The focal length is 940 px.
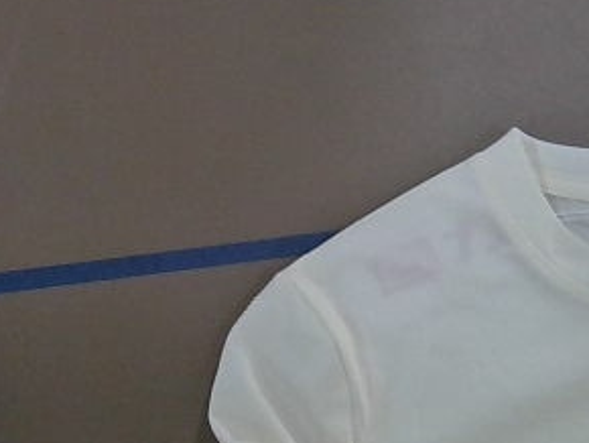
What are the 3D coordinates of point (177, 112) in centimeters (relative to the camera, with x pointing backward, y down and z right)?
(-46.4, -5.3, -5.7)

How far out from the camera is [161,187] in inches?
17.78

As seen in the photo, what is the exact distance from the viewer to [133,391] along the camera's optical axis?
42.0 centimetres

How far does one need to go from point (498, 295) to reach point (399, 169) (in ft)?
0.251

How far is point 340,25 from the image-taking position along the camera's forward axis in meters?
0.482

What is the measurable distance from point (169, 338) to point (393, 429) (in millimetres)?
109

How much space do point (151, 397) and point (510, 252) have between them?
17.9 centimetres

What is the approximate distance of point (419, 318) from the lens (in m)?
0.434

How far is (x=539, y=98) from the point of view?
18.70 inches

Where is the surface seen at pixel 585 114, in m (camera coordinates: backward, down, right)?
(-0.473, -0.051, 0.141)

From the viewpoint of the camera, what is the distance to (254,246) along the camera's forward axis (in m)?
0.445

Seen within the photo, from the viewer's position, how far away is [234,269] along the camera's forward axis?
1.446ft

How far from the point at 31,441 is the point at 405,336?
175 mm

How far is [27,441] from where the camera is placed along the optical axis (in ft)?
1.349

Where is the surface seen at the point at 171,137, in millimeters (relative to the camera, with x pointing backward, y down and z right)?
(-460, -41, -60)

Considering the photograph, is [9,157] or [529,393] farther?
[9,157]

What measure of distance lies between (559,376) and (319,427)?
110 millimetres

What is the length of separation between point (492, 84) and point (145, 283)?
0.642 feet

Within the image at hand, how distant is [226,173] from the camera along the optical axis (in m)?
0.455
